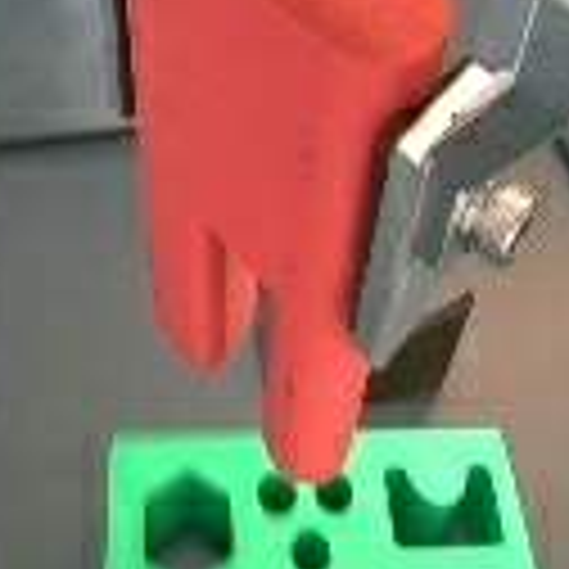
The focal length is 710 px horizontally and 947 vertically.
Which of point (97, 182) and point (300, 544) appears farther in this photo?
point (97, 182)

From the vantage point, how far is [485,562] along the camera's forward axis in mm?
386

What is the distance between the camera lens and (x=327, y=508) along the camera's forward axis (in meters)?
0.419

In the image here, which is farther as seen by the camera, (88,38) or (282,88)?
(88,38)

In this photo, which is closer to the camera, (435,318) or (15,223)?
(435,318)

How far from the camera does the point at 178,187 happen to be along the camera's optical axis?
0.159 m

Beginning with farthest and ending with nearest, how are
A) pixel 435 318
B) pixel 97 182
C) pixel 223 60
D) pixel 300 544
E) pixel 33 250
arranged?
pixel 97 182 → pixel 33 250 → pixel 435 318 → pixel 300 544 → pixel 223 60

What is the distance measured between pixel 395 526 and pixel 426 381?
90 mm

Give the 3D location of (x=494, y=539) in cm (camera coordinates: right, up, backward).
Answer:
(11.7, -10.8, -40.5)

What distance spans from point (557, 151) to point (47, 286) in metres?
0.440

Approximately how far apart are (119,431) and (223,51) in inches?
14.13

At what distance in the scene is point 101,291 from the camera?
0.513m

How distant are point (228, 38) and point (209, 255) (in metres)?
0.054

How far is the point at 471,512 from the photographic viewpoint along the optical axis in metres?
0.429

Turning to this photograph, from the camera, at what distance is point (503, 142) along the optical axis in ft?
0.352

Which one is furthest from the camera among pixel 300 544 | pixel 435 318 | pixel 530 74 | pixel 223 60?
pixel 435 318

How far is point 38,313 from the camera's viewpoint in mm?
497

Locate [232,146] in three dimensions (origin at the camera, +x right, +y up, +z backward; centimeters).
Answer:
(-1.0, 2.0, -13.9)

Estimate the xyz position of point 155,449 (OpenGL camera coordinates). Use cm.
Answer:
(-7.4, -7.1, -39.7)

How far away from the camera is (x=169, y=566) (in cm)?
41.4

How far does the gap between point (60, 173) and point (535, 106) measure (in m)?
0.516

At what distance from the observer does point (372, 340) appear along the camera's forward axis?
13.8 cm

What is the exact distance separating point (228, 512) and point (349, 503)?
0.070 meters
